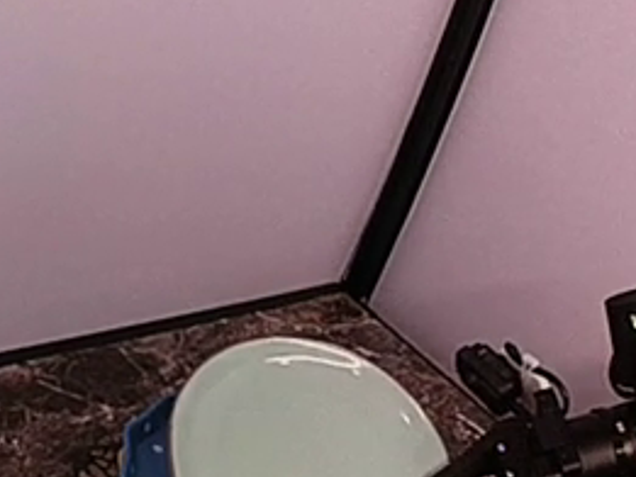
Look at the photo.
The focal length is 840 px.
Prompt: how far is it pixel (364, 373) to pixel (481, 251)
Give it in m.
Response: 0.389 m.

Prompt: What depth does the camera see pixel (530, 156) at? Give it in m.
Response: 0.876 m.

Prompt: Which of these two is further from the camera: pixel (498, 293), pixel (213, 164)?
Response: Pixel (498, 293).

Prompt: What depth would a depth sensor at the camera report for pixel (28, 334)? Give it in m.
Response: 0.688 m.

